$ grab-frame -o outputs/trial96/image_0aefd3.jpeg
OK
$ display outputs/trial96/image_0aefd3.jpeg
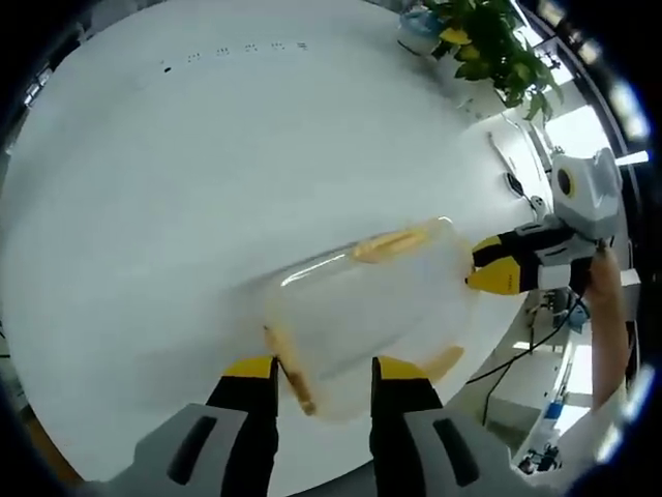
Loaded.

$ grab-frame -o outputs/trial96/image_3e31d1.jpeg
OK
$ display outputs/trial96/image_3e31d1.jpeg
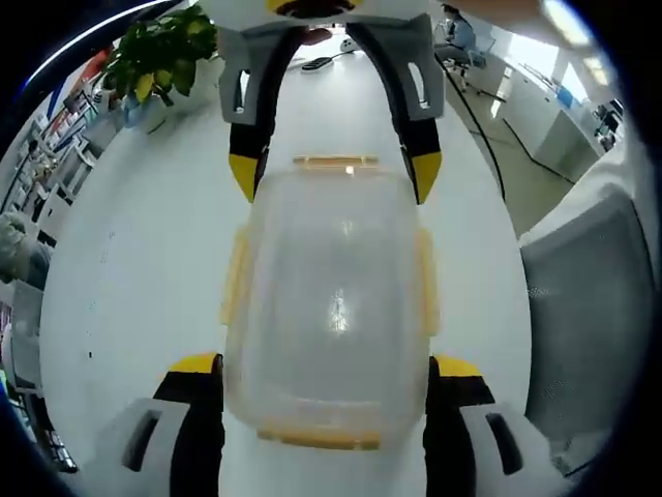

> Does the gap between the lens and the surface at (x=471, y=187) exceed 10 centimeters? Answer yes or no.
yes
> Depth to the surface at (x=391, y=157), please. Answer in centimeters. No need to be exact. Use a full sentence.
Relative to the camera, the surface at (x=391, y=157) sits at a depth of 25 centimeters.
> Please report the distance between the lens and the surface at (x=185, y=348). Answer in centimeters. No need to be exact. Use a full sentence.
Seen from the camera, the surface at (x=185, y=348) lies at a depth of 17 centimeters.
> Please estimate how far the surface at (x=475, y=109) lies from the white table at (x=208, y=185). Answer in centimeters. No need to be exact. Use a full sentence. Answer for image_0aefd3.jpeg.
Measured point to point, the surface at (x=475, y=109) and the white table at (x=208, y=185) are 54 centimeters apart.
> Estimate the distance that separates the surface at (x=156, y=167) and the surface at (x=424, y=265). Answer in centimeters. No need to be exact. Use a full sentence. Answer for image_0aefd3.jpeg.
The straight-line distance between the surface at (x=156, y=167) and the surface at (x=424, y=265) is 31 centimeters.
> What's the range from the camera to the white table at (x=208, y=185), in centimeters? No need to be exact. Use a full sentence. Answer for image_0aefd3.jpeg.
The white table at (x=208, y=185) appears at a camera distance of 17 centimeters.
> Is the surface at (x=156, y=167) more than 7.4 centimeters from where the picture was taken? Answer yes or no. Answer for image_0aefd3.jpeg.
yes
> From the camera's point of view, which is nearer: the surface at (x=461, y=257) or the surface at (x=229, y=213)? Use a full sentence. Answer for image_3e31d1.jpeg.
Comparing how far the surface at (x=461, y=257) and the surface at (x=229, y=213) are from the camera, the nearer is the surface at (x=461, y=257).
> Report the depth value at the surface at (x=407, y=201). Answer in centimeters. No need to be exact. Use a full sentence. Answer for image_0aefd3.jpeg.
The surface at (x=407, y=201) lies at roughly 24 centimeters from the camera.
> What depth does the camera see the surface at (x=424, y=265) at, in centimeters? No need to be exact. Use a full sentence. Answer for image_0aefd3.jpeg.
From where the picture was taken, the surface at (x=424, y=265) is about 24 centimeters away.
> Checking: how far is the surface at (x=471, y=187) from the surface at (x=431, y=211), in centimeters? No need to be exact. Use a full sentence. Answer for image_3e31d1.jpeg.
distance from the surface at (x=471, y=187) to the surface at (x=431, y=211) is roughly 8 centimeters
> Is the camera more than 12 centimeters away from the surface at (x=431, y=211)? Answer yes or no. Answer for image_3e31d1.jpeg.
yes
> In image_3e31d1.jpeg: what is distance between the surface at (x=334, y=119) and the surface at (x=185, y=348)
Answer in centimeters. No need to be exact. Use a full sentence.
The distance separating the surface at (x=334, y=119) and the surface at (x=185, y=348) is roughly 35 centimeters.
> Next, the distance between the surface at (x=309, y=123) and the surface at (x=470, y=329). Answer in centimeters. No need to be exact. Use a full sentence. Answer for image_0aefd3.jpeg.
The real-world distance between the surface at (x=309, y=123) and the surface at (x=470, y=329) is approximately 35 centimeters.
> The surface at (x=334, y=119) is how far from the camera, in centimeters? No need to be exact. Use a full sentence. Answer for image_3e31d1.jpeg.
From where the picture was taken, the surface at (x=334, y=119) is about 29 centimeters away.
